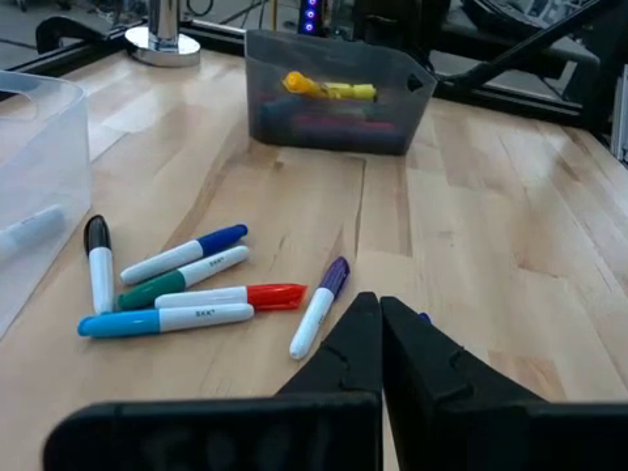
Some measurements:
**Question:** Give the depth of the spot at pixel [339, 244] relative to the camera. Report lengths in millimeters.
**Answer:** 353 millimeters

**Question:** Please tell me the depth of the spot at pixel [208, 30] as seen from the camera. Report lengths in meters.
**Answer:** 0.700 meters

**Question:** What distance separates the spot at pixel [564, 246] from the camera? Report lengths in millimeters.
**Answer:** 403 millimeters

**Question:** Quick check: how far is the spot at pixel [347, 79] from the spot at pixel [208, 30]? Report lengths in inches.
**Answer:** 14.7 inches

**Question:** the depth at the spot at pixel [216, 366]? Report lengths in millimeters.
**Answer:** 238 millimeters

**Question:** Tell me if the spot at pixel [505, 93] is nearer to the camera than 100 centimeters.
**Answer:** Yes

